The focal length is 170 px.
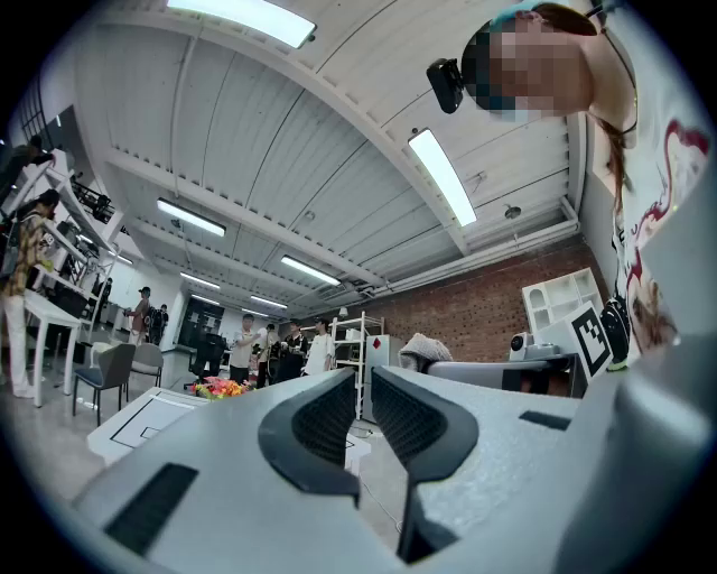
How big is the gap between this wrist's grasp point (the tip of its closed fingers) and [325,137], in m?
1.99

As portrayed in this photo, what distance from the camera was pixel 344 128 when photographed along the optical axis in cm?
126.2

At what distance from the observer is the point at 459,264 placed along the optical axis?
261.3 cm

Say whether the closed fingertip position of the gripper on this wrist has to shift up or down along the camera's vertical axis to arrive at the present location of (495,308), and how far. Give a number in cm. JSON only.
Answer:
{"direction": "down", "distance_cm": 31.9}

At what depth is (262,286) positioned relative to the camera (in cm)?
502.2

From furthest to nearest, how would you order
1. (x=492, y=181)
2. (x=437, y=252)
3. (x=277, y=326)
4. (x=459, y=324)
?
(x=277, y=326)
(x=437, y=252)
(x=459, y=324)
(x=492, y=181)

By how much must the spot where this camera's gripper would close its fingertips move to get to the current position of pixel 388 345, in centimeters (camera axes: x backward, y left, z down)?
(-267.4, -45.3, 98.4)

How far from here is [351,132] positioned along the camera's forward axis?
4.278ft

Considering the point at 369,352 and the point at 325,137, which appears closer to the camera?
the point at 325,137

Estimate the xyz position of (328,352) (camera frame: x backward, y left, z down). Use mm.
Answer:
(-2475, 498, 1035)

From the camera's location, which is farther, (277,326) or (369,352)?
(277,326)

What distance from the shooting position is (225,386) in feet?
1.37

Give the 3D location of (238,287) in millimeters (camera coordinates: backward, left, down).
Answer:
(-5061, 4216, 77)

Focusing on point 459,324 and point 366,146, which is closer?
point 366,146

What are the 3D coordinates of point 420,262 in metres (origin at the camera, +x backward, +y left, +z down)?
(-3.324, -1.209, -0.457)

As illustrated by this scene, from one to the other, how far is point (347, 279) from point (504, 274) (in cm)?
330.1

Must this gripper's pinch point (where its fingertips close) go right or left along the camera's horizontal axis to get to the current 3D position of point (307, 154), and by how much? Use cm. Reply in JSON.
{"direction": "left", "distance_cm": 58.3}

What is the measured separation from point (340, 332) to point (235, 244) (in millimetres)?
3378

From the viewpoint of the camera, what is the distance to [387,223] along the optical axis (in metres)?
2.44

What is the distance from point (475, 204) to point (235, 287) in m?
6.70

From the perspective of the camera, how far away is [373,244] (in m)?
2.93

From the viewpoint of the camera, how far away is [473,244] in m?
2.62

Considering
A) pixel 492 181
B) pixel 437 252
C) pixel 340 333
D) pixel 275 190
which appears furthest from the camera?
pixel 340 333

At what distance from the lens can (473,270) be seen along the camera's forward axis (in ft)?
8.90

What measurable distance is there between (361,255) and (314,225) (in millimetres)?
1075

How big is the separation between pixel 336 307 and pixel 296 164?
4331mm

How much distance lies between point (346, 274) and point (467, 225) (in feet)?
8.68
